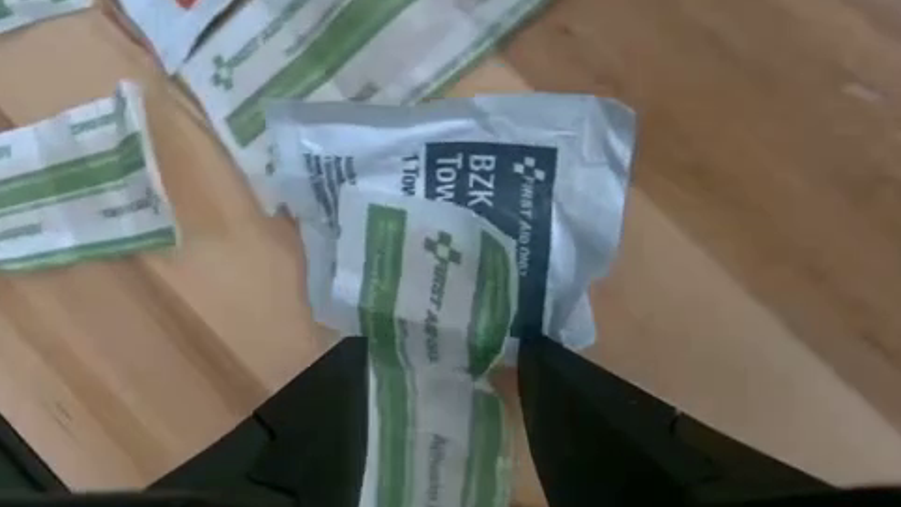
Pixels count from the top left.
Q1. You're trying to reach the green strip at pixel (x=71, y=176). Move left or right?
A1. Left.

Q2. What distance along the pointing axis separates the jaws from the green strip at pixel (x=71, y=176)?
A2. Approx. 0.021 m.

